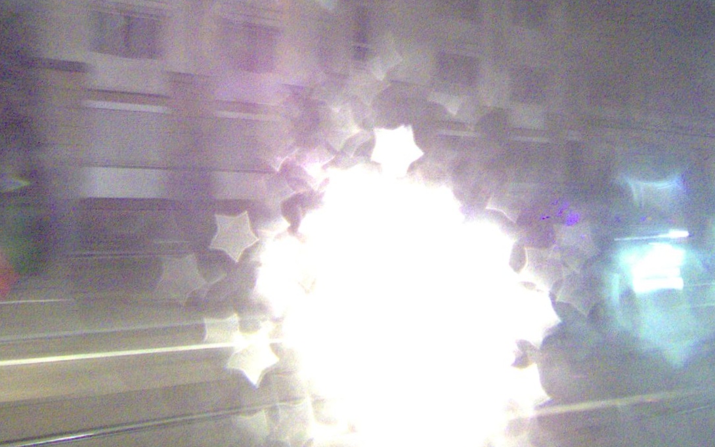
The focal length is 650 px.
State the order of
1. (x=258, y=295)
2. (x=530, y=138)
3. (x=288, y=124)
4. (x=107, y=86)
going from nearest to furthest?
(x=258, y=295)
(x=107, y=86)
(x=288, y=124)
(x=530, y=138)

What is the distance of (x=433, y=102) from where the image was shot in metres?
24.0

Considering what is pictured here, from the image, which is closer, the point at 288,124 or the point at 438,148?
the point at 288,124

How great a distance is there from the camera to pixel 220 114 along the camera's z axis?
19740 millimetres

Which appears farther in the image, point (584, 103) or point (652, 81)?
point (652, 81)

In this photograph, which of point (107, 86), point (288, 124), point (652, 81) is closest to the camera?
point (107, 86)

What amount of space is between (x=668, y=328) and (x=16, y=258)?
2221 centimetres

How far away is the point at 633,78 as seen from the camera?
96.3 feet

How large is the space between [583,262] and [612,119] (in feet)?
78.5

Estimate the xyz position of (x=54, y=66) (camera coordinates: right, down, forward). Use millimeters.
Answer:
(-8252, -4109, 17225)

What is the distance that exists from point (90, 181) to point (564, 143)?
1969 centimetres

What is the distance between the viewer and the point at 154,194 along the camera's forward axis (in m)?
18.8

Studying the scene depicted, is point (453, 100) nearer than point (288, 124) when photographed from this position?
No

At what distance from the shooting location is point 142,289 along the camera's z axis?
9.78m

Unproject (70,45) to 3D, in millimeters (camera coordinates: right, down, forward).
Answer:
(-7899, -4711, 17391)

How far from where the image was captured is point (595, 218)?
7492 millimetres

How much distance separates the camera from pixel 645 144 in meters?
30.5

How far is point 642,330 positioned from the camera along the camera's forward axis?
7664 mm

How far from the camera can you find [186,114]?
1915 centimetres

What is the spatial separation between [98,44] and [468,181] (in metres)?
13.9

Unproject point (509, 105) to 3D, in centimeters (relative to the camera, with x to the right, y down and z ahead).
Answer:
(608, -457, 2597)

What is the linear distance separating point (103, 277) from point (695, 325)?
978 cm

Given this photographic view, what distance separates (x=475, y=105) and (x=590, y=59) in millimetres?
6954
